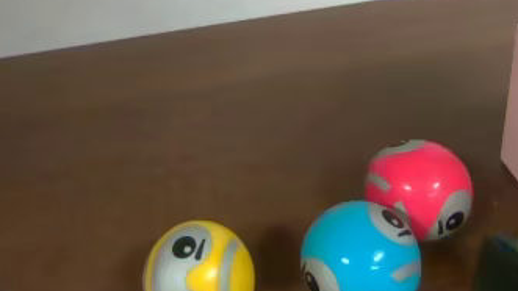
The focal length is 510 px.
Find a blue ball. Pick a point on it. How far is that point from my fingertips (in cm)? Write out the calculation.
Where the fingertips would meet: at (233, 264), depth ≈ 9.5 cm
Blue ball: at (359, 262), depth ≈ 23.3 cm
Forward = object depth − fingertip depth = 23.3 − 9.5 = 13.8 cm
Right of the fingertips ≈ 5.6 cm
Down from the fingertips ≈ 4.8 cm
Straight-line distance = √(forward² + right² + down²) = √(13.8² + 5.6² + 4.8²) = 15.6 cm
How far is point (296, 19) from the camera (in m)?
0.607
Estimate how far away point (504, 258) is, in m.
0.086
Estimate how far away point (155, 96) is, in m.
0.504
